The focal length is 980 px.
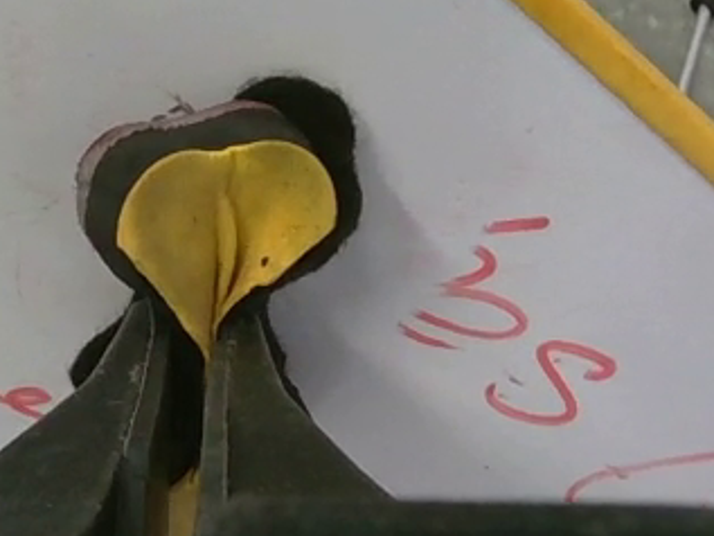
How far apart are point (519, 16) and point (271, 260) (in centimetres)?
4.6

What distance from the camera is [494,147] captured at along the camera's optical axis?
141mm

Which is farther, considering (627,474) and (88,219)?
(627,474)

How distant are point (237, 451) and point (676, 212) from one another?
0.082m

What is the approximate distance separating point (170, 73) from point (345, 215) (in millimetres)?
33

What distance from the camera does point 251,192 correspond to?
131mm

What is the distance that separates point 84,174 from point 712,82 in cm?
31.7

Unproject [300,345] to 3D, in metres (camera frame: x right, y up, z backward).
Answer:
(-0.010, -0.013, -0.165)

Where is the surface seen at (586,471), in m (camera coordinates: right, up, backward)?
(0.038, -0.035, -0.176)

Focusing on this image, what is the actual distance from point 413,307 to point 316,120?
0.036 m

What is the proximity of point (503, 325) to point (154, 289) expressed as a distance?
0.059 metres

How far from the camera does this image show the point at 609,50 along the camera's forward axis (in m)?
0.132

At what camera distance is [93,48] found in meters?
0.137

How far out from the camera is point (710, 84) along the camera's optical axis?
394 millimetres

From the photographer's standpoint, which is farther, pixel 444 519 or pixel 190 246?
pixel 190 246

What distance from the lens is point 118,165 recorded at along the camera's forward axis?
0.126 metres

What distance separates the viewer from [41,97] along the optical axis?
0.142m

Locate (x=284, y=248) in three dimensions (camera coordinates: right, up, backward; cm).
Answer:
(-1.0, 0.3, -13.4)

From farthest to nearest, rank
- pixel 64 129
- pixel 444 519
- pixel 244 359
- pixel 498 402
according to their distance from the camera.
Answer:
pixel 498 402, pixel 64 129, pixel 244 359, pixel 444 519

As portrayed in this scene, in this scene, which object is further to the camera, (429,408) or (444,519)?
(429,408)

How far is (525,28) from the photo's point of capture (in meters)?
0.131

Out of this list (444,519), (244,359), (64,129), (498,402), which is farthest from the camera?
(498,402)

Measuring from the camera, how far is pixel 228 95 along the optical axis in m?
0.140
